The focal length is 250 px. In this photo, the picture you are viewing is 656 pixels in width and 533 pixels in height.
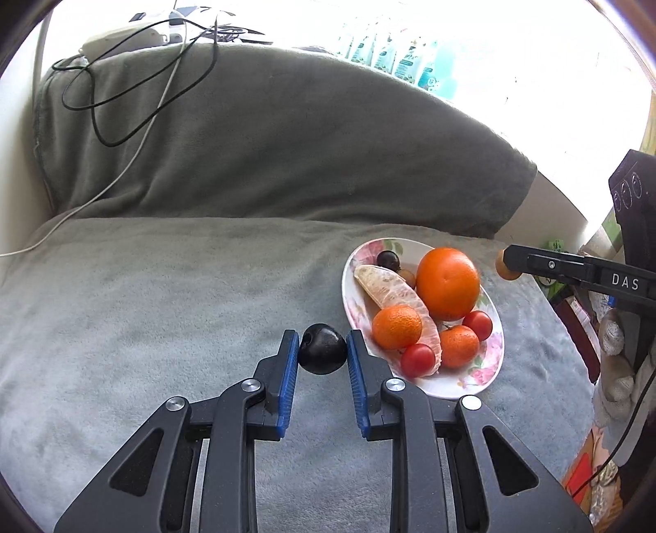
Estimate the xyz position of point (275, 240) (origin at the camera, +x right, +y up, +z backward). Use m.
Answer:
(-0.050, 0.033, -0.259)

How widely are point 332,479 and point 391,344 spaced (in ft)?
0.337

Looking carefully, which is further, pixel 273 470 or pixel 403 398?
pixel 273 470

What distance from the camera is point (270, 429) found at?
0.215ft

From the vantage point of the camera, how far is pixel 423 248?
0.900ft

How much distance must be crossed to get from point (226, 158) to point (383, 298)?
0.223m

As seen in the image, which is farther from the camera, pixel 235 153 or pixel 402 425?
pixel 235 153

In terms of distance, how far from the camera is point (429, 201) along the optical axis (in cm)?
35.7

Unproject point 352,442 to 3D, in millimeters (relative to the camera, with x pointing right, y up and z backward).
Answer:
(20, -115, -141)

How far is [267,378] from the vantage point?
3.33 inches

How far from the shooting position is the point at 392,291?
21.2 centimetres

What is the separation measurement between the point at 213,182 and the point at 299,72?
0.159 meters

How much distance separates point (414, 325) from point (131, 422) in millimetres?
210

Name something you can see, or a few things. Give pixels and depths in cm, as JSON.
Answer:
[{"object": "grey cushion", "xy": [143, 311], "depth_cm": 16.4}, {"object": "big orange", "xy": [447, 282], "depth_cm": 20.2}, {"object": "grey backrest", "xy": [286, 143], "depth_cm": 25.5}, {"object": "longan", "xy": [502, 267], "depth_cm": 15.3}, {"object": "mandarin", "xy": [396, 326], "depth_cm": 16.5}, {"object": "plate", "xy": [451, 388], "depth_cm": 16.0}]

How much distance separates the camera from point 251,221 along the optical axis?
0.887 feet

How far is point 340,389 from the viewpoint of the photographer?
0.169m

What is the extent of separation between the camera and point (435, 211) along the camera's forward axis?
37.1 cm

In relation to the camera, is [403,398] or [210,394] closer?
[403,398]
